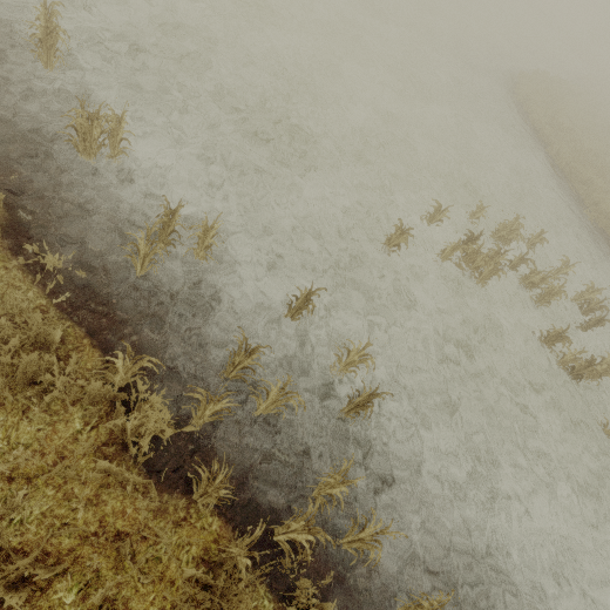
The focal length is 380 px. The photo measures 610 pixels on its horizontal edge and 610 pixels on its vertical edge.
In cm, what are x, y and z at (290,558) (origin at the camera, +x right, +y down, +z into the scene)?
(-12, 212, 323)

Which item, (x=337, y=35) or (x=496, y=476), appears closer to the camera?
(x=496, y=476)

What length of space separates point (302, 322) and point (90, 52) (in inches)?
210

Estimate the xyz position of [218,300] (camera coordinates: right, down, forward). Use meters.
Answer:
(-1.01, -0.06, 4.48)

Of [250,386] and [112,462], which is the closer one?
[112,462]

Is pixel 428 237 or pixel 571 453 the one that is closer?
pixel 571 453

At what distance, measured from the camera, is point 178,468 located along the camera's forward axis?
3.35 meters

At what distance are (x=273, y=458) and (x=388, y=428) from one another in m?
1.60

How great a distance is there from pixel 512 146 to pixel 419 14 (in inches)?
392

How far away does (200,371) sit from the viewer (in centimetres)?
390

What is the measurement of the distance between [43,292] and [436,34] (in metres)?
20.2

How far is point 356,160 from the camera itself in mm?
7955

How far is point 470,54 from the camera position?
1754cm

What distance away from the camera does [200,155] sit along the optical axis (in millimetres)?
5731

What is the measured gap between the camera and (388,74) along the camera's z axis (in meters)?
11.6

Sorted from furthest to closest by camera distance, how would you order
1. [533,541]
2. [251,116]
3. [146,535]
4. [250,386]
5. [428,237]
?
[428,237]
[251,116]
[533,541]
[250,386]
[146,535]

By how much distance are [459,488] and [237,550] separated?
3.05 meters

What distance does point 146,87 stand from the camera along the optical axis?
5987 millimetres

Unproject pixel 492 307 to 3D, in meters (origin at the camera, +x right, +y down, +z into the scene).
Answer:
(3.70, 0.05, 7.27)

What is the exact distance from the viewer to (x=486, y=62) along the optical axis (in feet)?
58.9

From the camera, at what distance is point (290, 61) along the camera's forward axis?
9088 millimetres

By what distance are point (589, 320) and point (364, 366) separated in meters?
5.96

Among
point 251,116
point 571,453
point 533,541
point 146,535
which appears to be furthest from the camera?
point 251,116
